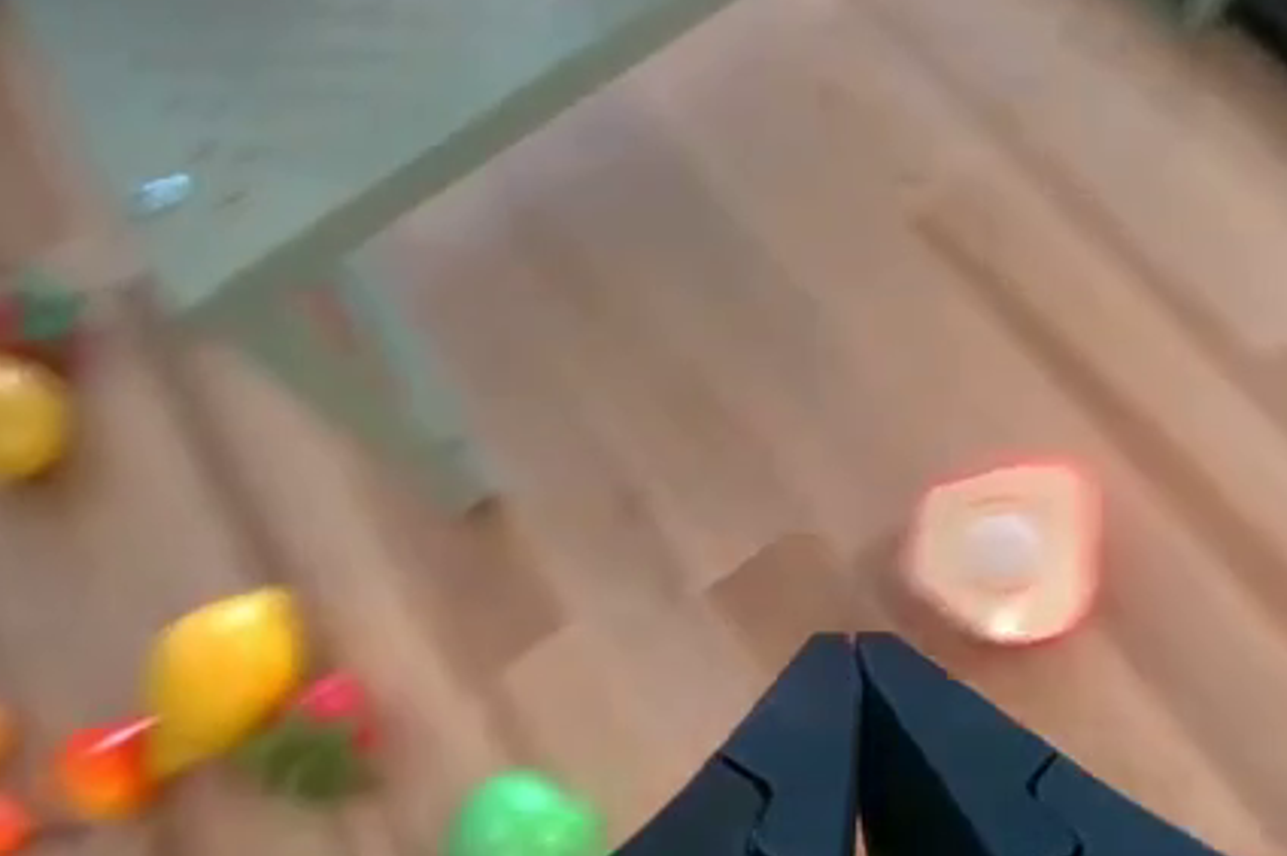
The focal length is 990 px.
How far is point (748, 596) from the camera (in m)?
0.32
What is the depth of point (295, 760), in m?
0.30
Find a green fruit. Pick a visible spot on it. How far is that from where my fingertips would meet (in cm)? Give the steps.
Where the fingertips would meet: at (868, 665), depth ≈ 10.9 cm
Green fruit: at (526, 833), depth ≈ 29.0 cm
Forward = object depth − fingertip depth = 29.0 − 10.9 = 18.1 cm
Right of the fingertips ≈ -8.3 cm
Down from the fingertips ≈ 8.1 cm
Distance = √(forward² + right² + down²) = √(18.1² + (-8.3)² + 8.1²) = 21.5 cm
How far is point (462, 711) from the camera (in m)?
0.32
